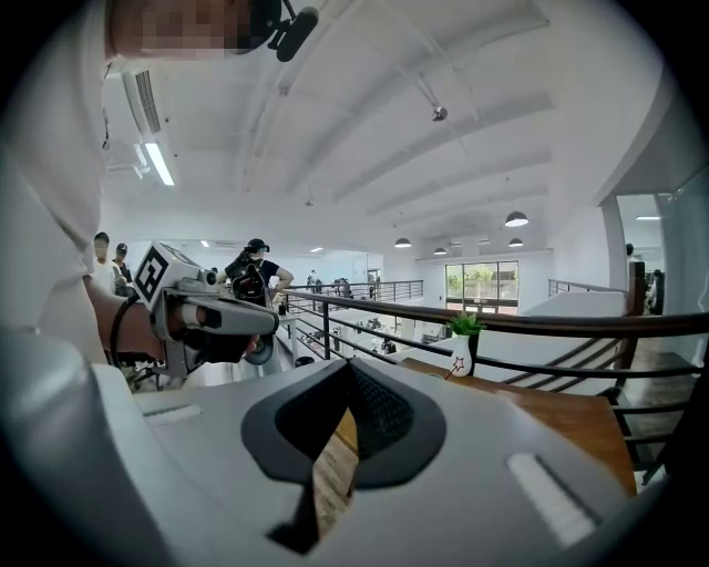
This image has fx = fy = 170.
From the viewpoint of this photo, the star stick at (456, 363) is 0.7 metres away.
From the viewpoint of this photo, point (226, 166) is 2.8 metres away.
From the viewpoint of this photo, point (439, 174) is 3.7 metres away.
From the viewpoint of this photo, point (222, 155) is 2.4 metres away.
